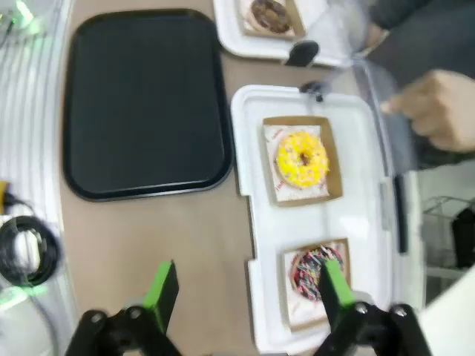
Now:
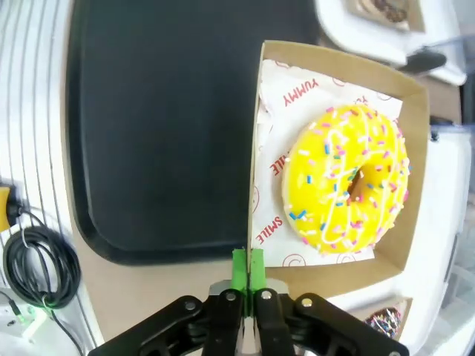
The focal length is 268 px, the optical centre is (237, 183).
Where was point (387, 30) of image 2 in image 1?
[275, 40]
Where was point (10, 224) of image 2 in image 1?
[4, 210]
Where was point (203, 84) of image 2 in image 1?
[149, 85]
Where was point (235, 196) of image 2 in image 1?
[172, 152]
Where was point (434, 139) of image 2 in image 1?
[320, 101]
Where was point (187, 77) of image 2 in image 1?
[139, 82]
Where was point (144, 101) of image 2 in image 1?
[113, 97]
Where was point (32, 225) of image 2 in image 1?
[22, 214]
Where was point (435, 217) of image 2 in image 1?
[352, 173]
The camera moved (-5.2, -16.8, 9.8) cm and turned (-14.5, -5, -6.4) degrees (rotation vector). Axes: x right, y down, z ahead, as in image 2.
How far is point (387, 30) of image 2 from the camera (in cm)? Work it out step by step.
Same point in image 1: (275, 40)
Lens distortion: too large to triangulate
Depth ≈ 27.6 cm
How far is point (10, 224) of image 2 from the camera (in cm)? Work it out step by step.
Same point in image 1: (4, 210)
Lens distortion: too large to triangulate
Depth ≈ 33.5 cm
